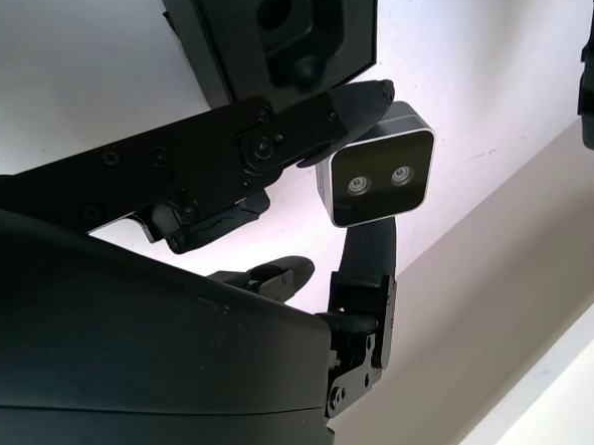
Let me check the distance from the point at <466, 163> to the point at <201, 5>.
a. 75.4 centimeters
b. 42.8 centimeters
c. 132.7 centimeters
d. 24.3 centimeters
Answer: b
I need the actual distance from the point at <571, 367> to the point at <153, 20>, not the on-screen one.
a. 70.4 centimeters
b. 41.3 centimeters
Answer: a
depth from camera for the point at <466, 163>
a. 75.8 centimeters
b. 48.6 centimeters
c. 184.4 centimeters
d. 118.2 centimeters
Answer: b
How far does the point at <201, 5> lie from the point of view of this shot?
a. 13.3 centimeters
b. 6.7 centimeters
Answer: a
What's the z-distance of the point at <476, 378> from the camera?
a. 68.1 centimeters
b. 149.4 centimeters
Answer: a
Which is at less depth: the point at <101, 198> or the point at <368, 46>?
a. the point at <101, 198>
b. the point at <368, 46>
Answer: a
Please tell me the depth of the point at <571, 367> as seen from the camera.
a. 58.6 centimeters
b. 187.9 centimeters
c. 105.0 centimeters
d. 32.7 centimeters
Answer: a
